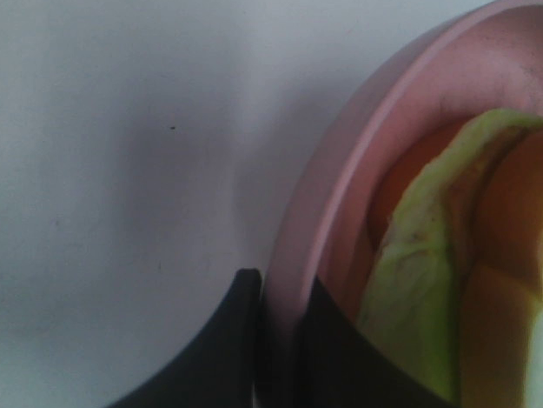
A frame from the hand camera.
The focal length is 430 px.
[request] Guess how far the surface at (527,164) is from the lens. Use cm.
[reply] ~12.1 cm
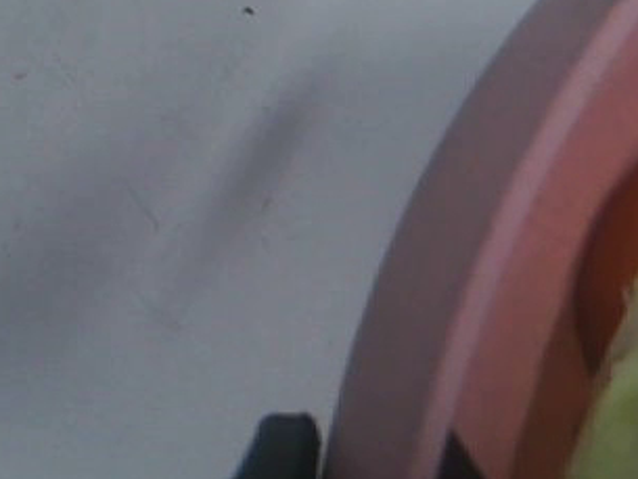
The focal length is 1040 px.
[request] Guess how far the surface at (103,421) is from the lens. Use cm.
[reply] ~25.0 cm
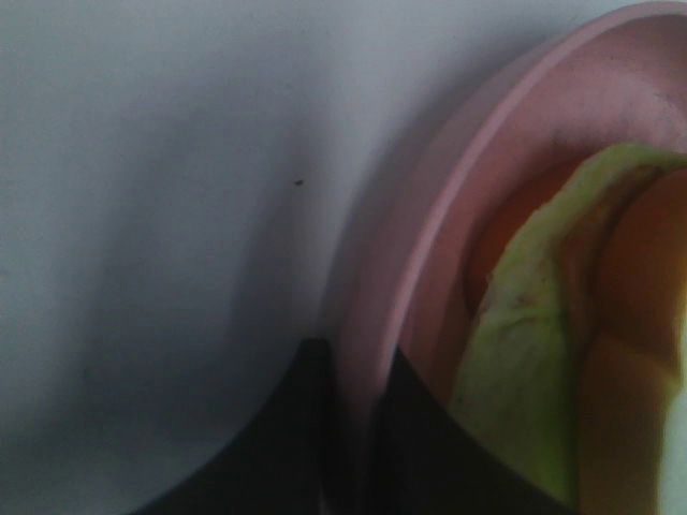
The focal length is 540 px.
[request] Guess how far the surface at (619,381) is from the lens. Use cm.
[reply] ~11.9 cm
